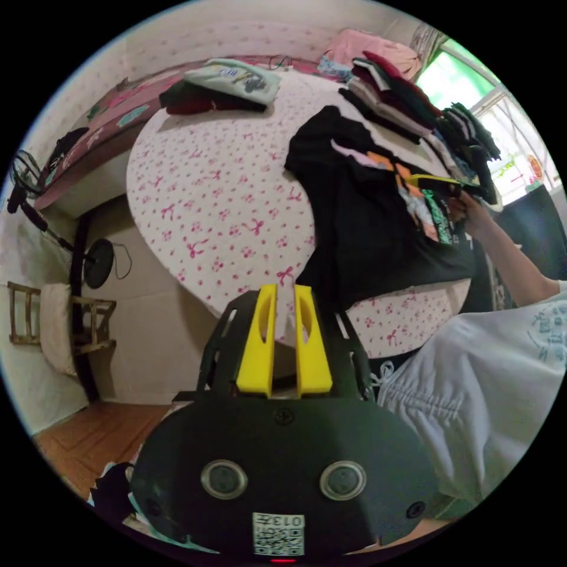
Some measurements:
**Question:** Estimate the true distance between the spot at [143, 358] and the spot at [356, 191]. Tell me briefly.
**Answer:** Straight-line distance, the spot at [143, 358] to the spot at [356, 191]: 149.2 centimetres.

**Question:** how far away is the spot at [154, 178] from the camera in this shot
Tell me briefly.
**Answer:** The estimated depth of the spot at [154, 178] from the camera is 22.5 centimetres.

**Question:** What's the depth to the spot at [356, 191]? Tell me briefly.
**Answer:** The spot at [356, 191] is at a depth of 29.2 centimetres.

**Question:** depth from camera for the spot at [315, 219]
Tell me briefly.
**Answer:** The camera is separated from the spot at [315, 219] by 27.1 centimetres.

